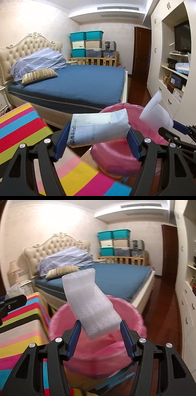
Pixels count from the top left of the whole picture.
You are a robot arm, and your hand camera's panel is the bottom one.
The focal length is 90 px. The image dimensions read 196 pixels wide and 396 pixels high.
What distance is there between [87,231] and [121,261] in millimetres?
1568

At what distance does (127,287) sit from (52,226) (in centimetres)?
243.6

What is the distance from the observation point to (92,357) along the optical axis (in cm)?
12.4

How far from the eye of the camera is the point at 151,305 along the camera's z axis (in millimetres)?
1477

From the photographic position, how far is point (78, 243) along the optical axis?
7.718 ft

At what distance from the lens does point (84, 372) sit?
0.408ft

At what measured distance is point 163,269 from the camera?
2569 mm

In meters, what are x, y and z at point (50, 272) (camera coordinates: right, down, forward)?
(-0.722, -0.389, 1.247)

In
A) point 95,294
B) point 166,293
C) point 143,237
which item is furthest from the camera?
point 143,237

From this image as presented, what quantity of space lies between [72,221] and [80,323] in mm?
3114

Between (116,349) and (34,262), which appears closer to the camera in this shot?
(116,349)

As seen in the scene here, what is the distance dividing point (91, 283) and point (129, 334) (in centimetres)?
7.7

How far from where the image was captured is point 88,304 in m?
0.114

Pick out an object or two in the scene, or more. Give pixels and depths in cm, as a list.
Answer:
- pink plastic bag (131, 314): 23.2 cm

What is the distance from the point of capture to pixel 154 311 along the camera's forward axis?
4.380ft

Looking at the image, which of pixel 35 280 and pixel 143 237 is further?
pixel 143 237

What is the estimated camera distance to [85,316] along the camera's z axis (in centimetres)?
10.9

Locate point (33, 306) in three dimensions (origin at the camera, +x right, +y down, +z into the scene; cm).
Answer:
(-29.1, 3.7, 34.6)
